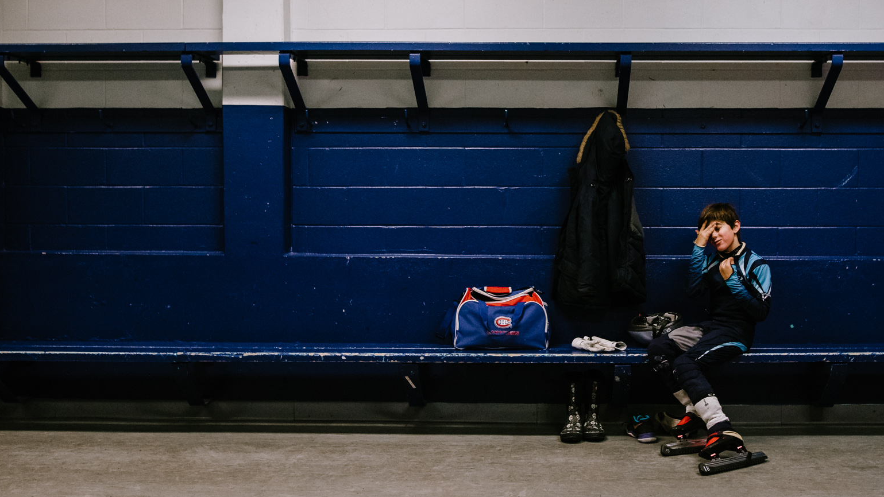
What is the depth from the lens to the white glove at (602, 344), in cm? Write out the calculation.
Edge pixels: (572, 341), (626, 348)
Actual size across the view ~ 28.5 cm
Size in pixels = sqrt((626 - 572)**2 + (348 - 341)**2) = 54 px
Focal length ~ 640 px
Depth = focal length * actual size / size in pixels = 640 * 28.5 / 54 = 337.8 cm
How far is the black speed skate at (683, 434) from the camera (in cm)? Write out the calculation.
Edge pixels: (662, 429), (705, 429)
Actual size across the view ~ 21.7 cm
Size in pixels = 705 - 662 = 43 px
Depth = focal length * actual size / size in pixels = 640 * 21.7 / 43 = 323.0 cm
